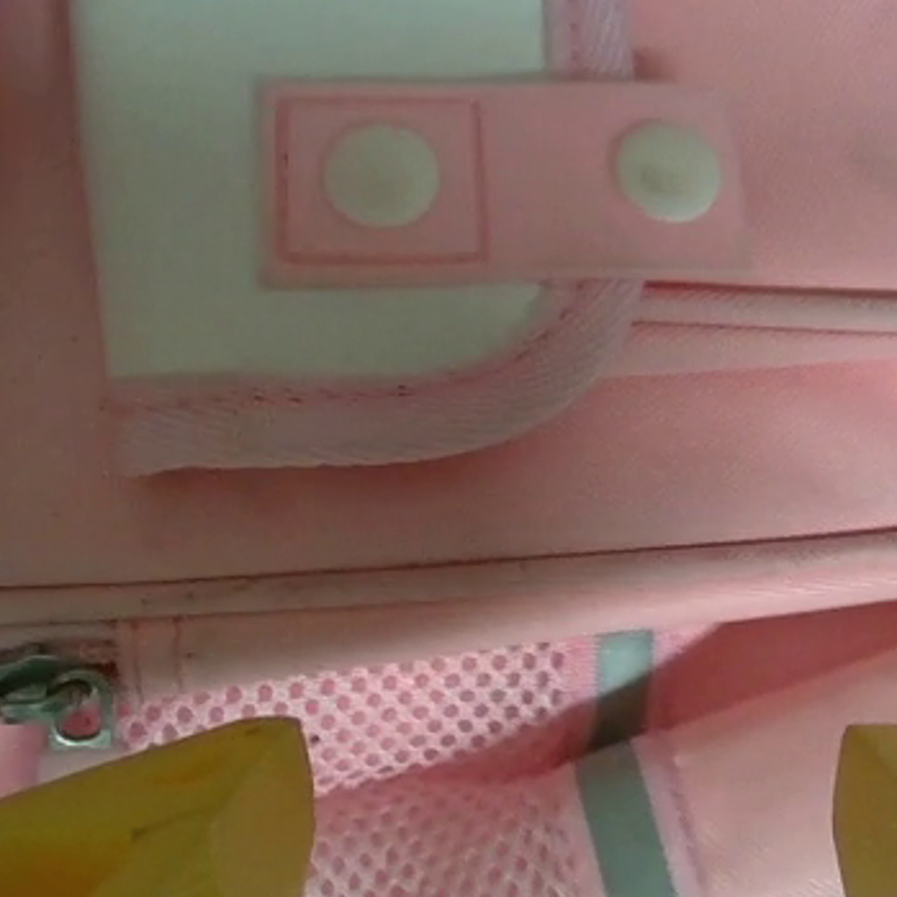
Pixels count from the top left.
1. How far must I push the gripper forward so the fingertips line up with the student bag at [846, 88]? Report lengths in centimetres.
Along the tool axis, the student bag at [846, 88] sits beyond the tool tip by 6.8 cm.
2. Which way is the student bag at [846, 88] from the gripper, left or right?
To bring the tool in line with the student bag at [846, 88], nudge it right.
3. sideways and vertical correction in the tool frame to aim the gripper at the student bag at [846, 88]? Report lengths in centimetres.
Aligning the claw with the student bag at [846, 88] in the end effector's frame takes 3.6 cm to the right and 5.0 cm up.
